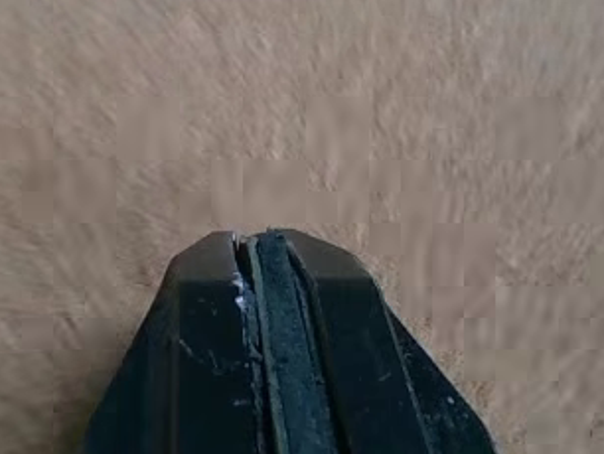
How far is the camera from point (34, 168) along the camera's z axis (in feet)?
0.40

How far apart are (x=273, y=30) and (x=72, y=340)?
0.07 metres

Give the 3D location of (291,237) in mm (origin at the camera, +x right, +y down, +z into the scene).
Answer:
(-1, 1, 90)

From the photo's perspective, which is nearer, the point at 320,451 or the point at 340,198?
the point at 320,451

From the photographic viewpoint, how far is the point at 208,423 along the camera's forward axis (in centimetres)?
6.3

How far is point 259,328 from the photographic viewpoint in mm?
73

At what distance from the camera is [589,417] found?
0.411ft

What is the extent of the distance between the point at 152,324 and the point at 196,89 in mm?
73

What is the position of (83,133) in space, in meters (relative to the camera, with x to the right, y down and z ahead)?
(-0.037, -0.016, 0.129)

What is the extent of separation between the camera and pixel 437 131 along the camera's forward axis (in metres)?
0.15

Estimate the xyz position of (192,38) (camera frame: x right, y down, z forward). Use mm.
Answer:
(-21, -36, 145)

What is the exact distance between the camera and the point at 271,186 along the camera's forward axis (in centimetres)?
13.3

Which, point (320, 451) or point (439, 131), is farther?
point (439, 131)

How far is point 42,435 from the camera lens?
0.10 meters

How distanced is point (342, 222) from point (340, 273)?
0.173ft

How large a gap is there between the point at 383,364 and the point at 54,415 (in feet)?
0.18

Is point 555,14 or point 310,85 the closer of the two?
point 310,85

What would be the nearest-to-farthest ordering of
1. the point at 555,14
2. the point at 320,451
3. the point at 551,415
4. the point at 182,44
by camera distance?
1. the point at 320,451
2. the point at 551,415
3. the point at 182,44
4. the point at 555,14

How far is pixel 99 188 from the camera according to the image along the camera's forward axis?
0.407 ft

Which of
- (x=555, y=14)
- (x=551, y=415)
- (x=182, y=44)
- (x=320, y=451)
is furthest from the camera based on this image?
(x=555, y=14)

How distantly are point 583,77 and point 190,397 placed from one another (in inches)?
5.05

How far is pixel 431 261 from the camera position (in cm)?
13.3
